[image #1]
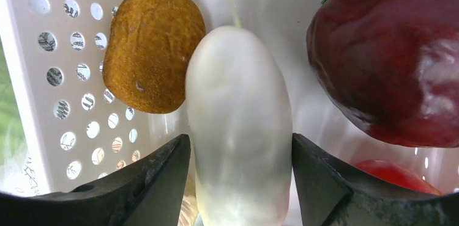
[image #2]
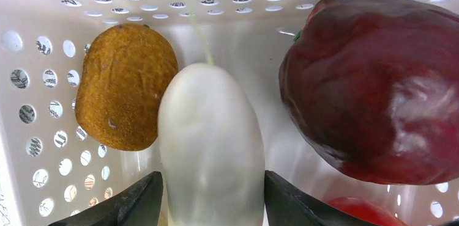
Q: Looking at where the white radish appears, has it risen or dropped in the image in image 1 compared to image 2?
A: risen
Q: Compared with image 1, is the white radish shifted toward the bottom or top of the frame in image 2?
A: bottom
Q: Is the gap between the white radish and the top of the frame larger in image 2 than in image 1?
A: yes
